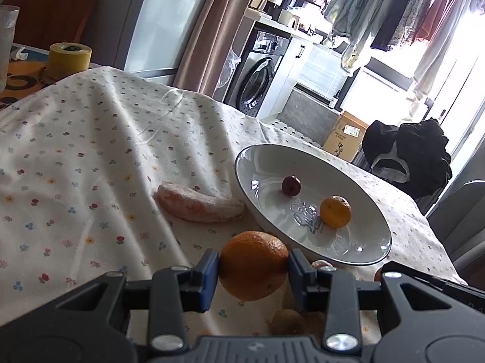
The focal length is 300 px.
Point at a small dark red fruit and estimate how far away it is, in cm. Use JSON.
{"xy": [290, 186], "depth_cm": 36.5}
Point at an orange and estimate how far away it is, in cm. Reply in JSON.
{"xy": [335, 211], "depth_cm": 34.3}
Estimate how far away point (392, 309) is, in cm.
7.3
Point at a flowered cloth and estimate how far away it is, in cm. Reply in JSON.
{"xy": [46, 204], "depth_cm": 21.0}
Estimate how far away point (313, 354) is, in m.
0.06
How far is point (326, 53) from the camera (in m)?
2.62
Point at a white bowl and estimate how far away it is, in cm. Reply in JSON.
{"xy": [363, 242], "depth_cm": 33.6}
